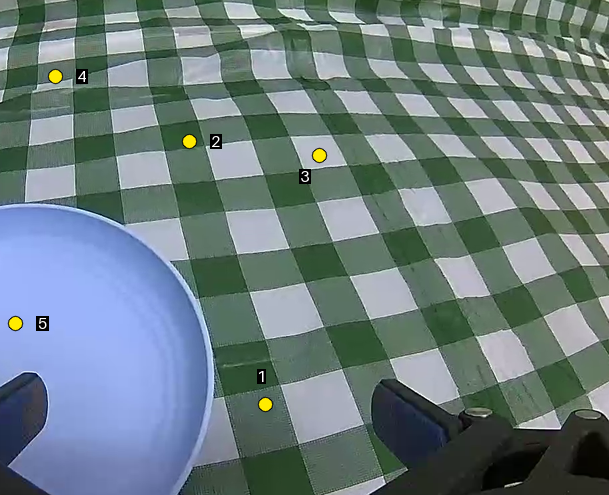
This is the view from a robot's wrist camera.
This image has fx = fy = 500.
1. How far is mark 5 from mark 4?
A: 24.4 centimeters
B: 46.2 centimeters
A
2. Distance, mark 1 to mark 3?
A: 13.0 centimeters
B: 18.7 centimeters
B
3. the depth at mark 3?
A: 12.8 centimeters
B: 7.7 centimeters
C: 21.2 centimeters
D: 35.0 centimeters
D
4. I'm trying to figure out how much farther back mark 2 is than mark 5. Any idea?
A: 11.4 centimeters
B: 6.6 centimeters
A
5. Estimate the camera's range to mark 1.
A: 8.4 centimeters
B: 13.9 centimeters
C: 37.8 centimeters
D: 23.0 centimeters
D
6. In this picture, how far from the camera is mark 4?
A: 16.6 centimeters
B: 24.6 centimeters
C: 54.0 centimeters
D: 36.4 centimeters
D
